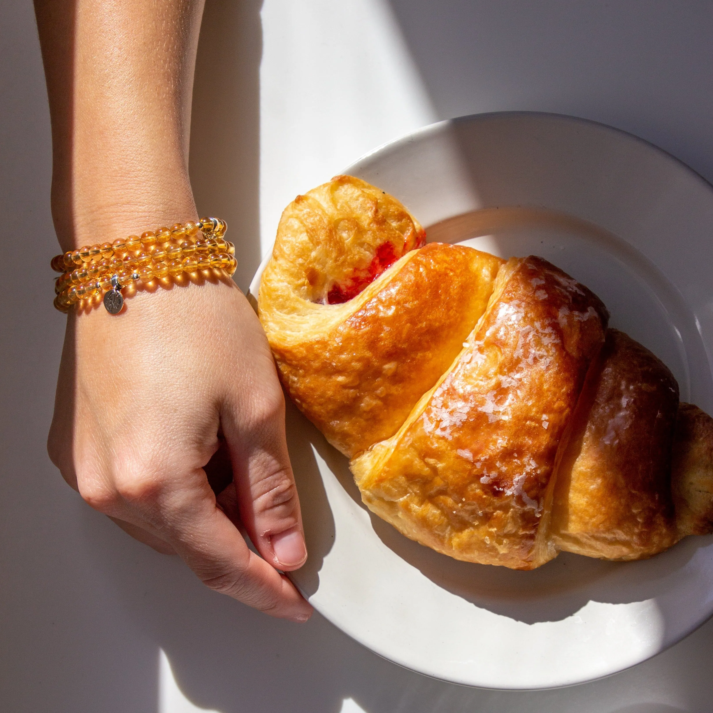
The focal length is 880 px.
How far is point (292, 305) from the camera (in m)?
0.327
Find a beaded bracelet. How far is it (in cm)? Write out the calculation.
Pixel: (140, 261)
Endpoints: (55, 284), (232, 243)
Size in pixels = √((232 - 55)² + (284 - 243)²) = 182 px
Real size ≈ 6.4 cm
Depth = focal length × real size / size in pixels = 880 × 6.4 / 182 = 30.9 cm
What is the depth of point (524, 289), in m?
0.314
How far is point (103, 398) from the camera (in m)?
0.310
